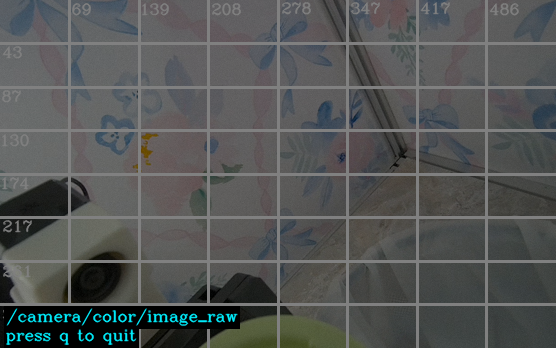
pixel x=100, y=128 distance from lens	55 centimeters
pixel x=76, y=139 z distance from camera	54 centimeters
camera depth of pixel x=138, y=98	57 centimeters
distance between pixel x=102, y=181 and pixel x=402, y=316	53 centimeters
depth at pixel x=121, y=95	55 centimeters
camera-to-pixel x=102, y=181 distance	57 centimeters
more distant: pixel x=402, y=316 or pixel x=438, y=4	pixel x=438, y=4
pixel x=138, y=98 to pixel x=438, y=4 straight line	52 centimeters
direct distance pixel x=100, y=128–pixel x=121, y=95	6 centimeters
